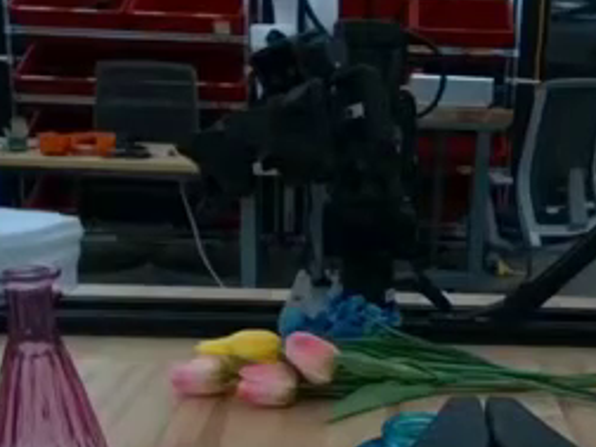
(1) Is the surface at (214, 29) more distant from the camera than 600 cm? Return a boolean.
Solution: False
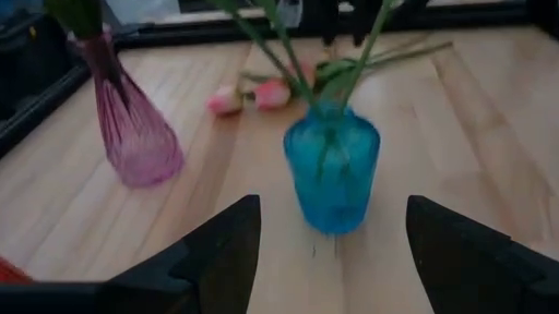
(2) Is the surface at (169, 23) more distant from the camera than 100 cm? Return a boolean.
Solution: False
